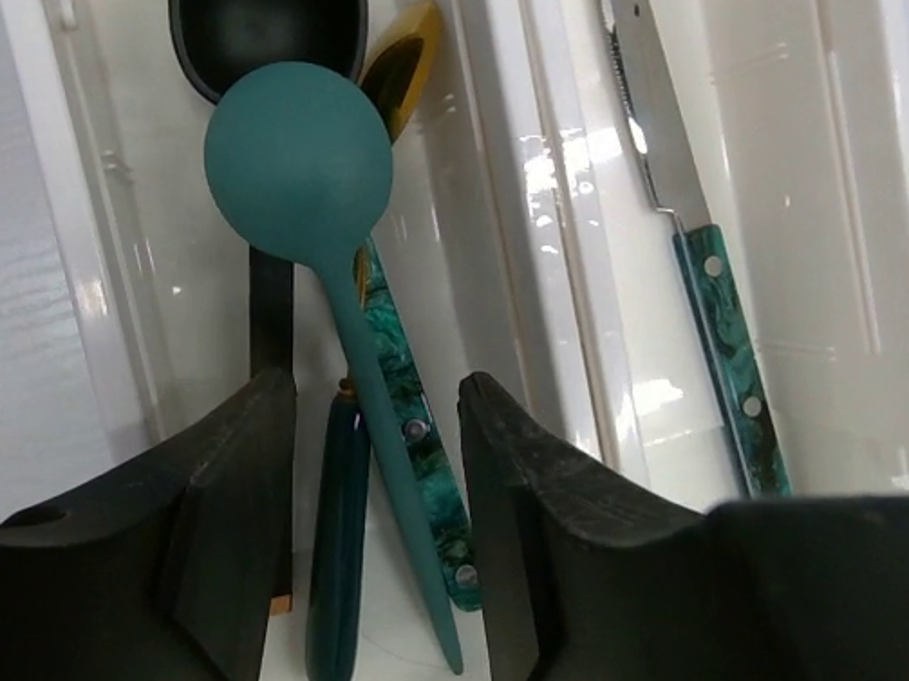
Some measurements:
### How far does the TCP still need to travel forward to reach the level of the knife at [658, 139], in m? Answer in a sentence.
The forward distance from the fingertips along the gripper's axis to the knife at [658, 139] is 0.090 meters.

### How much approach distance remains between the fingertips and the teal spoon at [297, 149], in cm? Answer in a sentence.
Counting only the direction the gripper points, the teal spoon at [297, 149] is ahead of the jaw tips by 4.1 centimeters.

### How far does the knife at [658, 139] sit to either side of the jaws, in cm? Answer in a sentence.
I need to move sideways to line up with the knife at [658, 139], and the move is 8.3 centimeters to the right.

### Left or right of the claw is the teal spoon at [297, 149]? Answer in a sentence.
To center on the teal spoon at [297, 149], the arm must translate left.

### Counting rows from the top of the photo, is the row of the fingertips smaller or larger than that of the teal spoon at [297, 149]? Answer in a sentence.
The row number is larger for the fingertips.

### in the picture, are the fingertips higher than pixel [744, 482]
Yes.

